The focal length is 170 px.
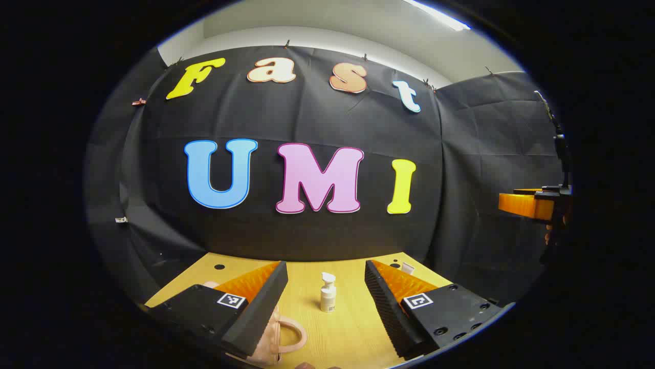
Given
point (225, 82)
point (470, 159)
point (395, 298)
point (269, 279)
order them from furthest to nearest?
point (470, 159)
point (225, 82)
point (269, 279)
point (395, 298)

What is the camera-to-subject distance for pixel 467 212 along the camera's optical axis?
737mm

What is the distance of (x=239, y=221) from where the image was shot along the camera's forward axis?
0.619 meters

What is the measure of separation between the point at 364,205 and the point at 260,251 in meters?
0.555

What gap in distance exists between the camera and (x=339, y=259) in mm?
774

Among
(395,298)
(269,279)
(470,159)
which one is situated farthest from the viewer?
(470,159)

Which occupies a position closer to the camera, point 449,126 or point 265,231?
point 265,231

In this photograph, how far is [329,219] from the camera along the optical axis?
2.337 feet

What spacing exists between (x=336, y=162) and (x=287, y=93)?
0.428m

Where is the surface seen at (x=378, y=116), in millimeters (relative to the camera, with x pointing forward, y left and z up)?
(736, -238, 410)

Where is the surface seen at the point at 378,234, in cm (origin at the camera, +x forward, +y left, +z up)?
(78.9, -24.0, -26.5)

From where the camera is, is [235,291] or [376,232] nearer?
[235,291]

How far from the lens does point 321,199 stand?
0.679m

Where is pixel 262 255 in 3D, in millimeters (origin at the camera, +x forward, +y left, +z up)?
(704, 334, -376)

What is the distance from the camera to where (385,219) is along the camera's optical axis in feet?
2.566

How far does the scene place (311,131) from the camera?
2.153ft

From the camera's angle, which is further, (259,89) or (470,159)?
(470,159)

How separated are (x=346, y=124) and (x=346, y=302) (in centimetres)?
82.3

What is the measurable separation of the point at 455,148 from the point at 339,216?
0.872m

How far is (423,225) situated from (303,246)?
0.697 meters

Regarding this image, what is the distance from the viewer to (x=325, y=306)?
373mm

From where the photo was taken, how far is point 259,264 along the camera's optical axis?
681mm

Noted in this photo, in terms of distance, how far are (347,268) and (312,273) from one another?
172mm
